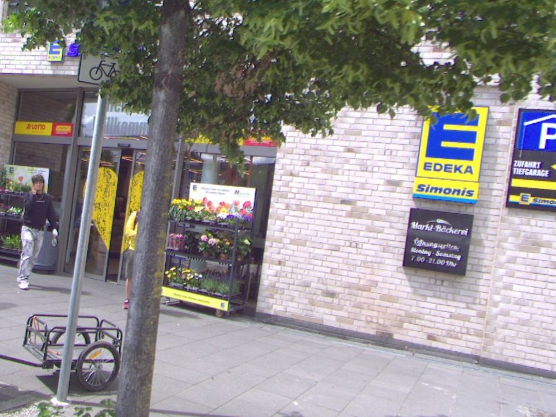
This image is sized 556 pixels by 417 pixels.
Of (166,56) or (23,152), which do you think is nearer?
(166,56)

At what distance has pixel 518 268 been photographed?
8028mm

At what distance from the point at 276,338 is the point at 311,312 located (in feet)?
3.35

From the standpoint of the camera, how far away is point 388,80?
2173 millimetres

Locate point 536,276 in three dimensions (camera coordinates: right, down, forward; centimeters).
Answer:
(326, 86, 797)

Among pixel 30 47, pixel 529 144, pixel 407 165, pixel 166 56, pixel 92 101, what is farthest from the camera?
pixel 92 101

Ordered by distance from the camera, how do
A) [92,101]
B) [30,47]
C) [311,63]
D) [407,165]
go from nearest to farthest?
[311,63] < [30,47] < [407,165] < [92,101]

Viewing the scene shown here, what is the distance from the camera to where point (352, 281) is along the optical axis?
857cm

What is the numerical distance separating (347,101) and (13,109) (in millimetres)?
10788

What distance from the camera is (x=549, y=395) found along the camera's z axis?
6.93 m

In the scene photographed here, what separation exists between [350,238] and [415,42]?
689cm

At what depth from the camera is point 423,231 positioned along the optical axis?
8297mm

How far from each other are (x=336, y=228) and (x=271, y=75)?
20.7 ft

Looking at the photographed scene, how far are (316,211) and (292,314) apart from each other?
1553 millimetres

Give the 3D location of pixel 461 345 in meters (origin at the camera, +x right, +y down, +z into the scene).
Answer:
(2.44, 1.79, 8.17)

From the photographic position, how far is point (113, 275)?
11.9 metres

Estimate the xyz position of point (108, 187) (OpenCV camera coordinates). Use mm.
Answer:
(-3288, -407, 10735)

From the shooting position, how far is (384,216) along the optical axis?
8516 millimetres

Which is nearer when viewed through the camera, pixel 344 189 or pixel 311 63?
pixel 311 63

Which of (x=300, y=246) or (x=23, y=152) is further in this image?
(x=23, y=152)

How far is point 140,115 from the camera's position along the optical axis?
361cm

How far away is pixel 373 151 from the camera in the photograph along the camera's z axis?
8612 millimetres

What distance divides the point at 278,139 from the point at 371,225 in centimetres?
477
